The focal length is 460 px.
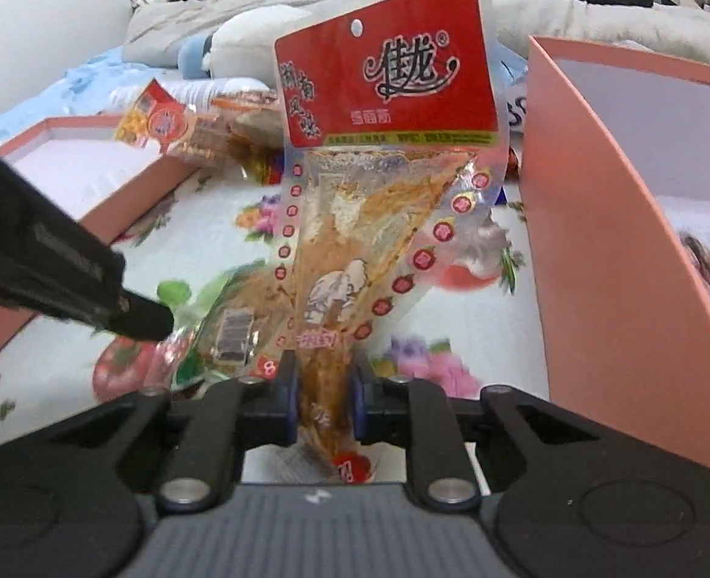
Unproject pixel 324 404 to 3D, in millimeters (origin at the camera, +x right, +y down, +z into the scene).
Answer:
(-8, 32, 124)

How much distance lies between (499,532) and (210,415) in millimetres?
55

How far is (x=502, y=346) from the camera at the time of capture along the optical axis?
0.23m

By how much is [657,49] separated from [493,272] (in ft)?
1.82

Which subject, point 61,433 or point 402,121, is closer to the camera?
point 61,433

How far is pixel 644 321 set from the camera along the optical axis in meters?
0.10

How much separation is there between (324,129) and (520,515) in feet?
0.44

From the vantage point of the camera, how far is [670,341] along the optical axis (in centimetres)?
8.4

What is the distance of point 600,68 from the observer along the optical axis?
0.865 ft

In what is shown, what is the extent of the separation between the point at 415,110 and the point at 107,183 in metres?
0.37

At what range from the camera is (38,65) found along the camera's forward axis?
1160 millimetres

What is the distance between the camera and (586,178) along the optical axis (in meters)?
0.16

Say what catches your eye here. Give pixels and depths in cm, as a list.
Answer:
- pink box (619, 216): 12.1 cm
- red-topped packet (387, 130): 13.3 cm

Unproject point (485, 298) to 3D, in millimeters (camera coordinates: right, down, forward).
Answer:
(75, 6, 253)

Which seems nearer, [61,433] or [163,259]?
[61,433]

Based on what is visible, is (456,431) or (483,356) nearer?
(456,431)

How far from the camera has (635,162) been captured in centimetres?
30.0

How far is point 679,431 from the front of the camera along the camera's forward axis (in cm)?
7.3
